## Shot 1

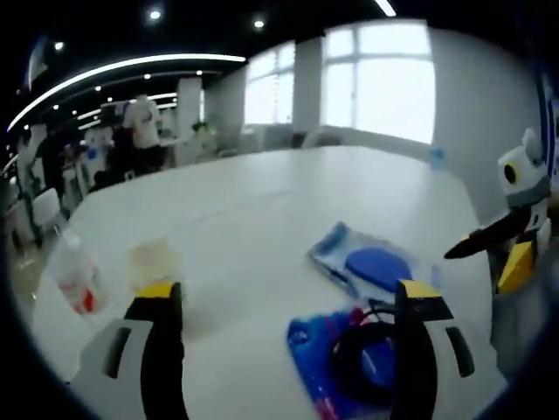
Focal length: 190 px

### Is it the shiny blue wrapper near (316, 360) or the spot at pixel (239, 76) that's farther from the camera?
spot at pixel (239, 76)

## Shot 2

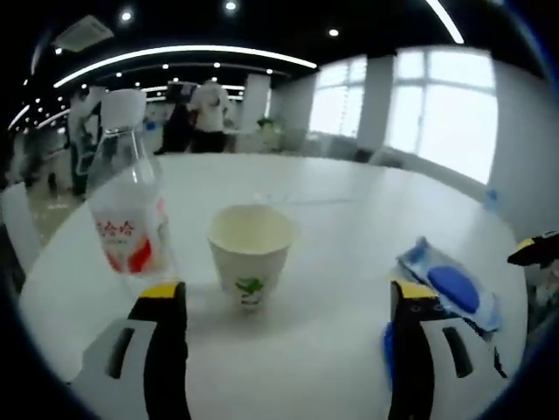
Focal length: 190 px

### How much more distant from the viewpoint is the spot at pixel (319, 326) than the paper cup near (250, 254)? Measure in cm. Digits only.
2.8

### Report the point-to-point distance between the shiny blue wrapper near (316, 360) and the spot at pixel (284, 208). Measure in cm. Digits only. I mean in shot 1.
33.6

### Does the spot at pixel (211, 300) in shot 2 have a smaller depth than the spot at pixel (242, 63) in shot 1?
Yep.

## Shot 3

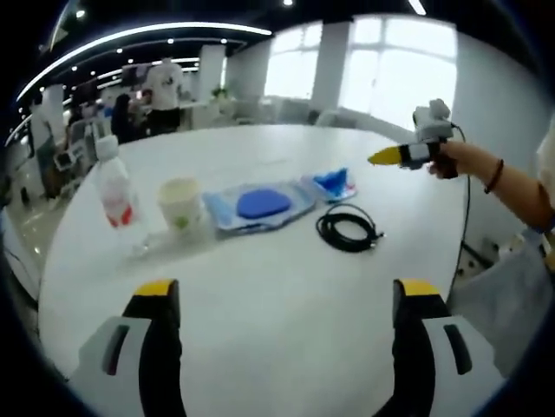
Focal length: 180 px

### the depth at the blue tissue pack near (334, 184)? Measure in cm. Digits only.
44.2

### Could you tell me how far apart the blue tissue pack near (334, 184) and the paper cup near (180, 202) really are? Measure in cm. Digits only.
34.8

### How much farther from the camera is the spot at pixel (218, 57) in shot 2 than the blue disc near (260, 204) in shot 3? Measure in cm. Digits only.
313.3

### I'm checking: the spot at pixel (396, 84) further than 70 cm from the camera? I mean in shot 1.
Yep.

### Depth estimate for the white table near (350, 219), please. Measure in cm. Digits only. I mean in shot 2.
35.4

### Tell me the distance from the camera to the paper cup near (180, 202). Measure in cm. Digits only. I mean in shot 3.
21.1

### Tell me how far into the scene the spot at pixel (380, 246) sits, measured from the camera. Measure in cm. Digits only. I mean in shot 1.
27.6

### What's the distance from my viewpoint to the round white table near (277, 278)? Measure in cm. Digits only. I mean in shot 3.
22.8

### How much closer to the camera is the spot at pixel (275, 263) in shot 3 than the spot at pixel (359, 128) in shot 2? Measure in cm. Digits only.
267.9

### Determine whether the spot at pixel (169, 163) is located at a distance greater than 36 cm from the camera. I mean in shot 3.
Yep.

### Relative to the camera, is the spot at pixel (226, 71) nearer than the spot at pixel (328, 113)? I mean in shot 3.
Nope.

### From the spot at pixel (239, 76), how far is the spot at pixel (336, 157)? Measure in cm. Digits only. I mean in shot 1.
445.4

